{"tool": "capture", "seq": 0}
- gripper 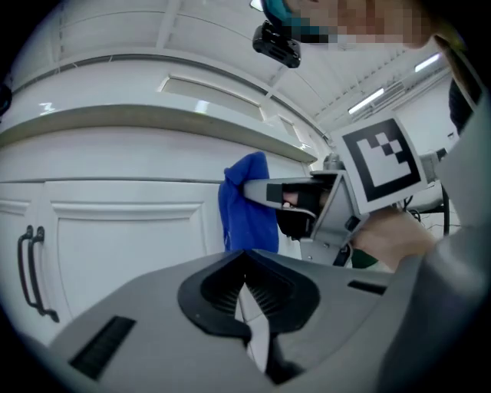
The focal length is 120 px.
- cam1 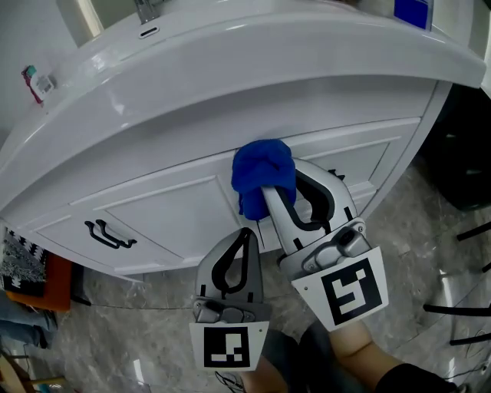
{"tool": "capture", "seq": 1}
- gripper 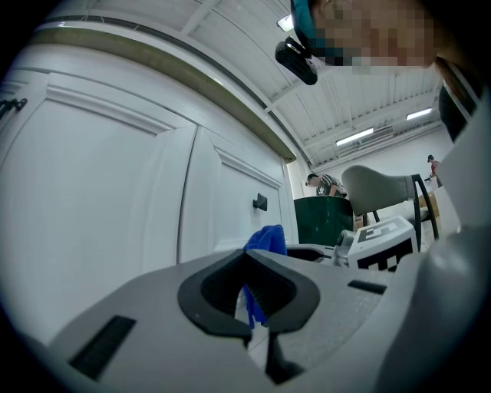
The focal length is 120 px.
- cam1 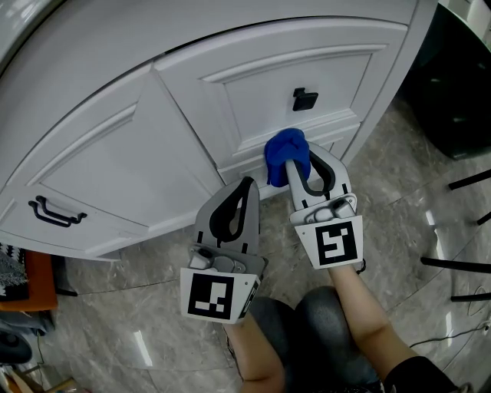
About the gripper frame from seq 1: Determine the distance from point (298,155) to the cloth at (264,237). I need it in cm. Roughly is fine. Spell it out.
three hundred seventy-seven centimetres

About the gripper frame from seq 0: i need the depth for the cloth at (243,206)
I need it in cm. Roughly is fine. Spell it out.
fifteen centimetres

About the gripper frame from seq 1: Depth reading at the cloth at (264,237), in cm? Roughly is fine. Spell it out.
fifteen centimetres

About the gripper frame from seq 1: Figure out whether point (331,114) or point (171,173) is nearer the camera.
point (171,173)

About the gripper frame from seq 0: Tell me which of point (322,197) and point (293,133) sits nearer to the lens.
point (322,197)

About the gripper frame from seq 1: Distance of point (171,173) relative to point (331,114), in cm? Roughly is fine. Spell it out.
three hundred fifty-nine centimetres

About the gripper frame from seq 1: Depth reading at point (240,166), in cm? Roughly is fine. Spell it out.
twenty-one centimetres

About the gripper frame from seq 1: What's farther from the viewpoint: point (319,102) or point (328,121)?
point (328,121)

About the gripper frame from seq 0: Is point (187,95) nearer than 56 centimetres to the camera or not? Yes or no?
no

